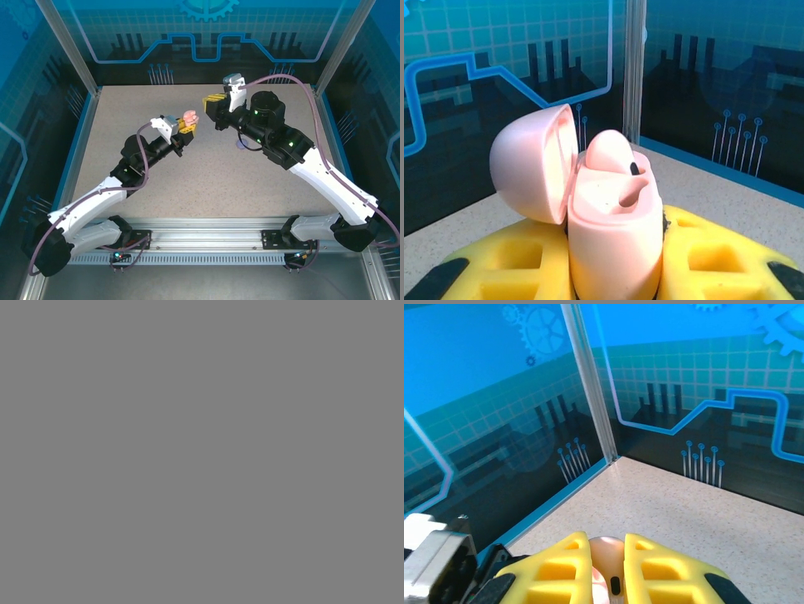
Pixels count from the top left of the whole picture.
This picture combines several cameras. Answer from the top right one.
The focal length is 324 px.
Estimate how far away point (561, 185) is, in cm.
7.0
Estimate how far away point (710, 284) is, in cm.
5.5
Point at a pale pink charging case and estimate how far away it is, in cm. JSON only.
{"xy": [608, 236], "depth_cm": 5.9}
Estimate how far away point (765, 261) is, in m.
0.061
